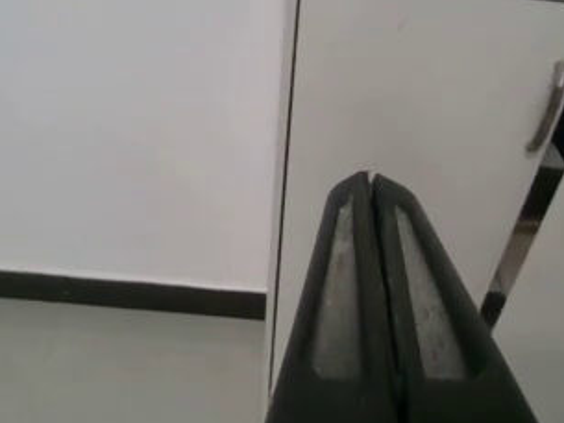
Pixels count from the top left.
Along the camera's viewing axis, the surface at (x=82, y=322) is 104.6 centimetres out.
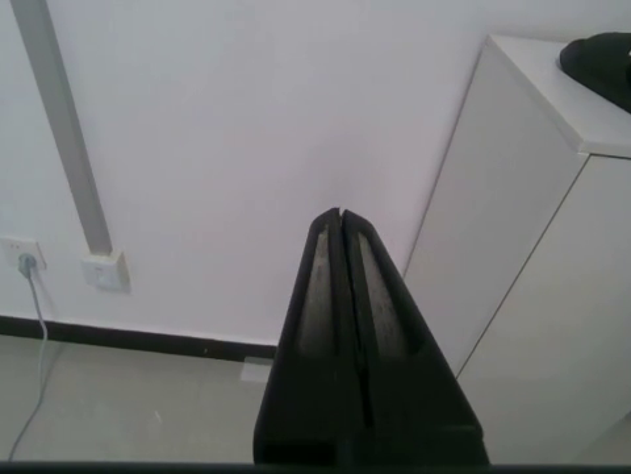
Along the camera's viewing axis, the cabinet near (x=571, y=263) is 35.4 centimetres out.
